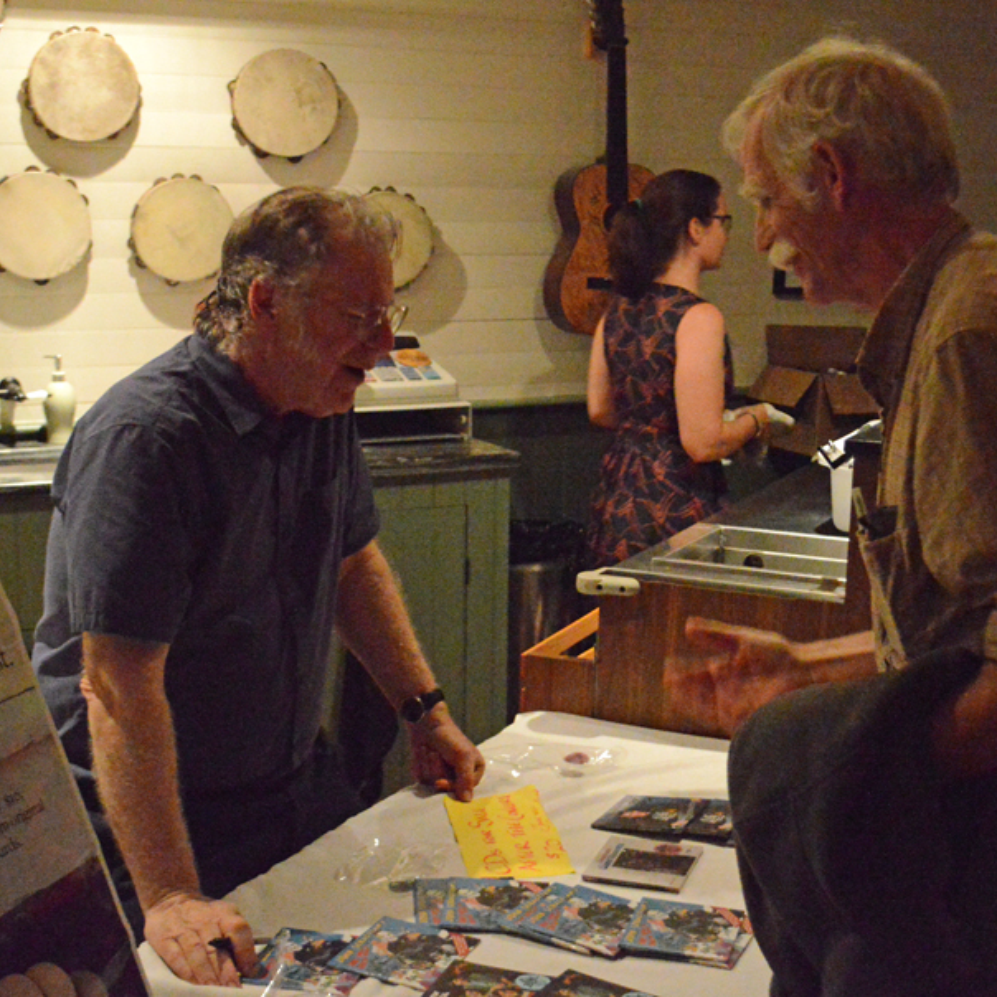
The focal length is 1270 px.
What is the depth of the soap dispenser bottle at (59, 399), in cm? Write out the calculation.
Endpoints: (59, 355), (59, 444)
True size ≈ 28.7 cm
Size in pixels = 444 - 355 = 89 px
Depth = focal length * true size / size in pixels = 1270 * 28.7 / 89 = 409.5 cm
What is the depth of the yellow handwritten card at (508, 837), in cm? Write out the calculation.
Endpoints: (444, 799), (573, 871)
True size ≈ 20.8 cm
Size in pixels = sqrt((573 - 444)^2 + (871 - 799)^2) = 148 px
Depth = focal length * true size / size in pixels = 1270 * 20.8 / 148 = 178.5 cm
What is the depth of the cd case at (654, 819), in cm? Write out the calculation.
Endpoints: (592, 823), (733, 830)
True size ≈ 20.3 cm
Size in pixels = sqrt((733 - 592)^2 + (830 - 823)^2) = 141 px
Depth = focal length * true size / size in pixels = 1270 * 20.3 / 141 = 182.8 cm
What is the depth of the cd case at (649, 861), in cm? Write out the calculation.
Endpoints: (582, 875), (702, 849)
True size ≈ 16.2 cm
Size in pixels = sqrt((702 - 582)^2 + (875 - 849)^2) = 123 px
Depth = focal length * true size / size in pixels = 1270 * 16.2 / 123 = 167.3 cm
